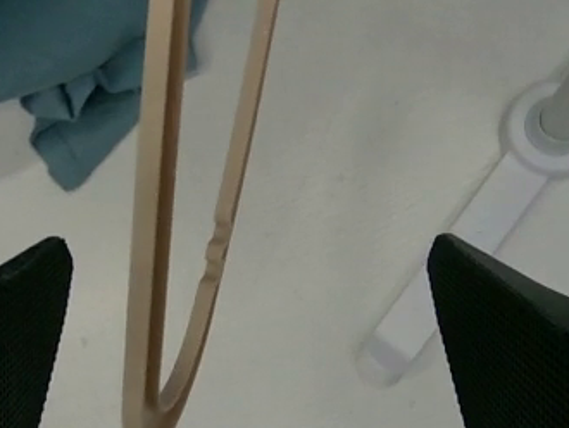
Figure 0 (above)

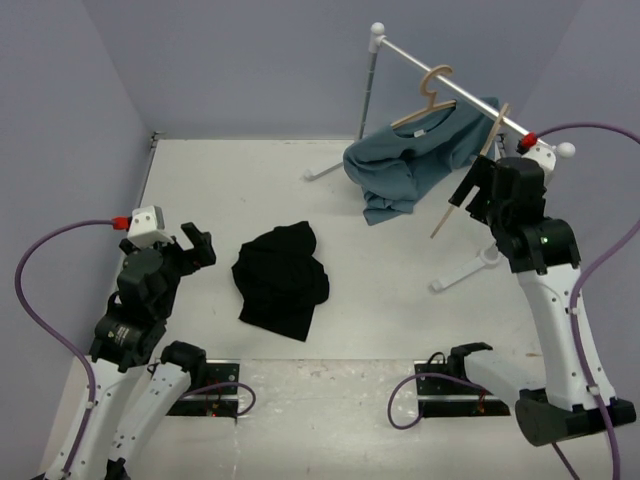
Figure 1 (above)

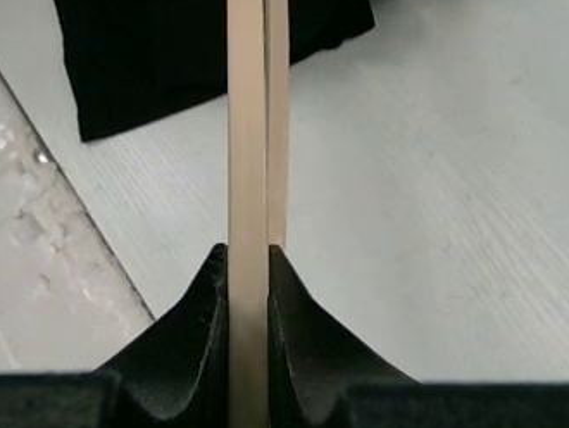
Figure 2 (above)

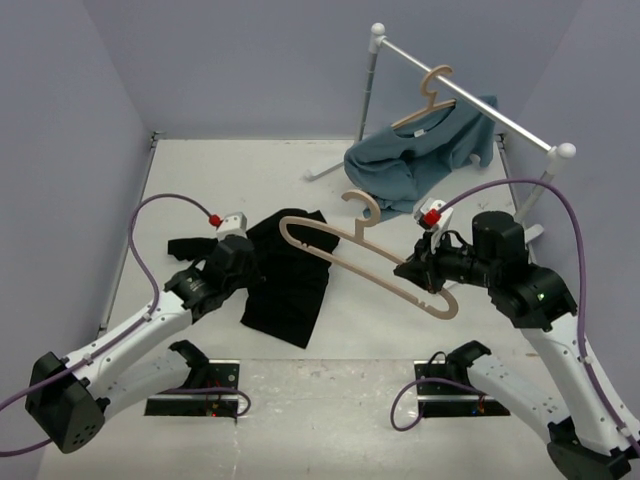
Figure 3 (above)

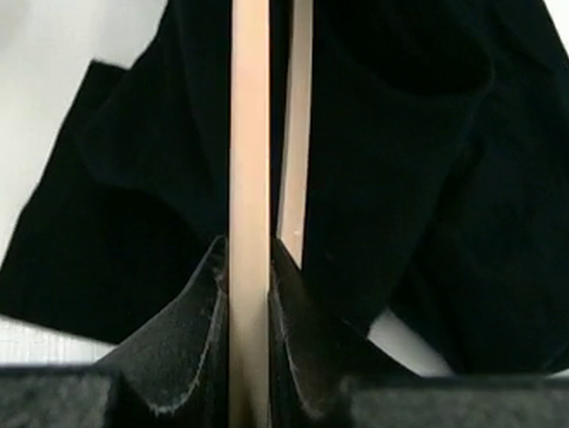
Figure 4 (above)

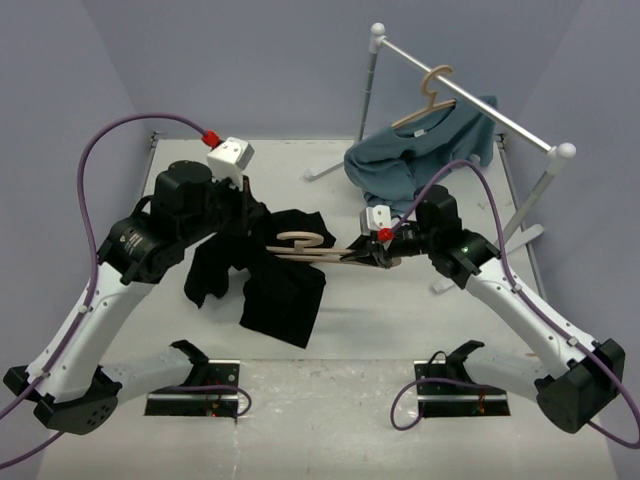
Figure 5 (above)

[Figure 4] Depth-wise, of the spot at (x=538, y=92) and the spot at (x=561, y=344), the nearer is the spot at (x=561, y=344).
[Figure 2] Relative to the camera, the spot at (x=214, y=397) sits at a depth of 7 centimetres.
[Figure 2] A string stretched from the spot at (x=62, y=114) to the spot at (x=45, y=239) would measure 9 centimetres.
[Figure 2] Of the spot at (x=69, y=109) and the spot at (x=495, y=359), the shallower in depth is the spot at (x=495, y=359).
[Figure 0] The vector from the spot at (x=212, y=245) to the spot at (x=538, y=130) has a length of 22 centimetres.
